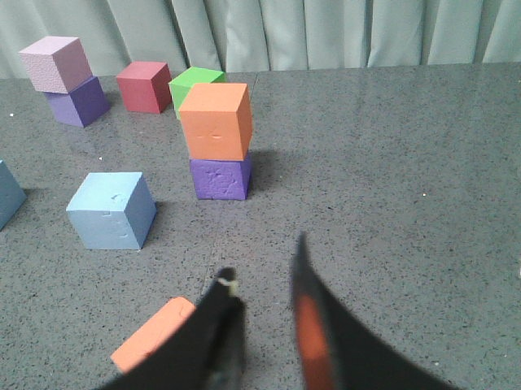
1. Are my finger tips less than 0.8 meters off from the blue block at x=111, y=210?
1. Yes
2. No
1.
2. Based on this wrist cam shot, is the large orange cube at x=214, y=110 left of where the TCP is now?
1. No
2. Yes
2.
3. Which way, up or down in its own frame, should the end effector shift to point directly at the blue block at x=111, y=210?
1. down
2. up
1.
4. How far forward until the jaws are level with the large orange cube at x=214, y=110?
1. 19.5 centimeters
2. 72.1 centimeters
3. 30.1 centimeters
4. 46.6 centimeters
3.
